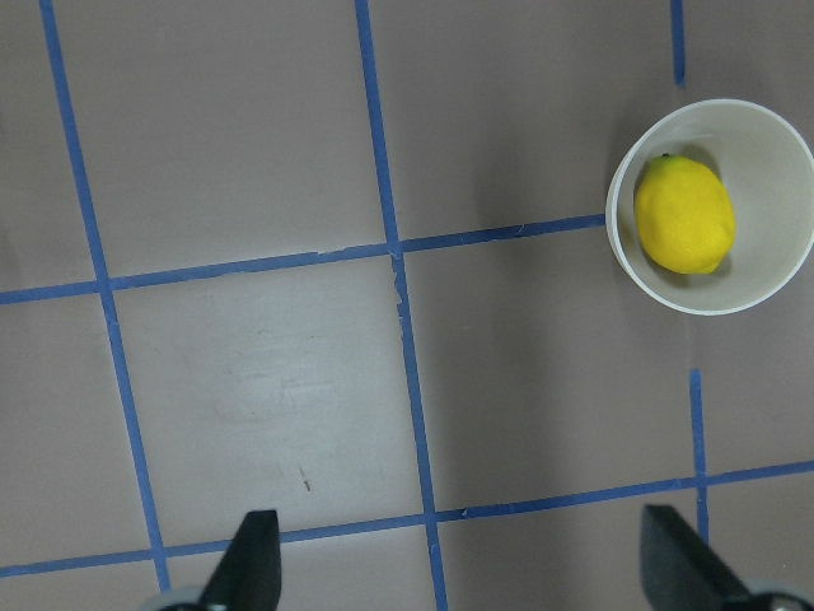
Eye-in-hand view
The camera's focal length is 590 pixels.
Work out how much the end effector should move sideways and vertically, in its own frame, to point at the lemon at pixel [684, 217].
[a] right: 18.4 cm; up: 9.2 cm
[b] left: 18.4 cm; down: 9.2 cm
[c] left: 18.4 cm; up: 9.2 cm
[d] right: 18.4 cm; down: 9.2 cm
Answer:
[a]
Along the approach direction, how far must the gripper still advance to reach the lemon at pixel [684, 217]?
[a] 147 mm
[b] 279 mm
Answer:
[b]
